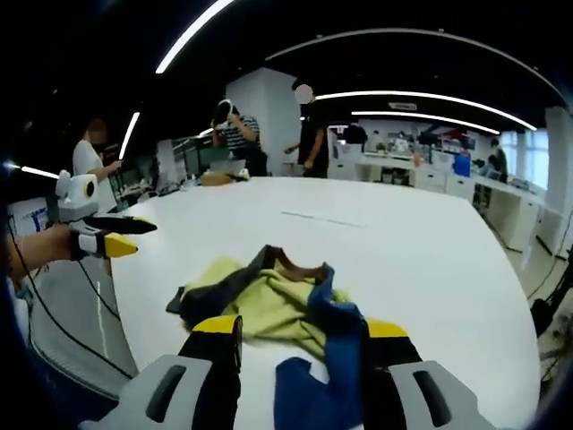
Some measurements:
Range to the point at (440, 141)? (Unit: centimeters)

Its depth is about 351.0 centimeters.

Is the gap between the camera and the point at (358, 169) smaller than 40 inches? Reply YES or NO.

NO.

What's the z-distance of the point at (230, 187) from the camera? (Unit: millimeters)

Roughly 1163 millimeters from the viewpoint.

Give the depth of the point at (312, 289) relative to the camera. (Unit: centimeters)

Depth: 24.3 centimeters.

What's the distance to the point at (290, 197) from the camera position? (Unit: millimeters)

Somewhere near 786 millimeters.

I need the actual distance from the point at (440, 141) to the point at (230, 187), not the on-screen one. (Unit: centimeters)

Looks like 520.5 centimeters.

